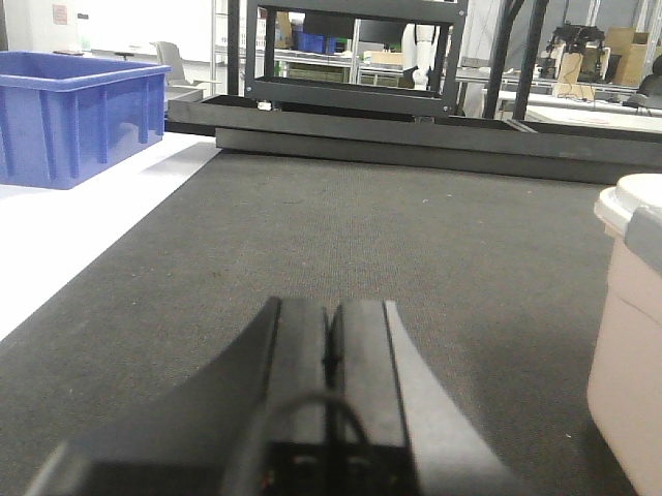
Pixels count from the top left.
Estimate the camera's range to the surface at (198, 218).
644 mm
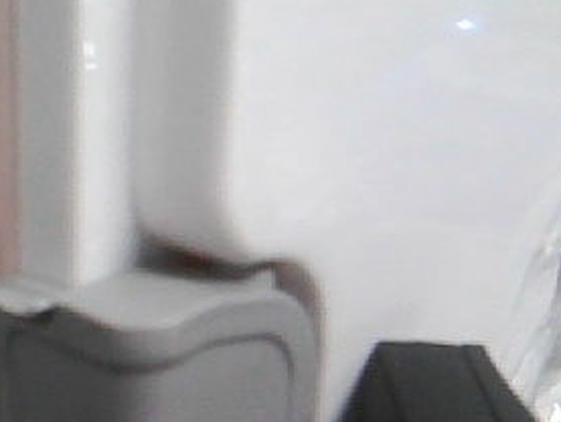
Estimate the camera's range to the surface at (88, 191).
89 mm
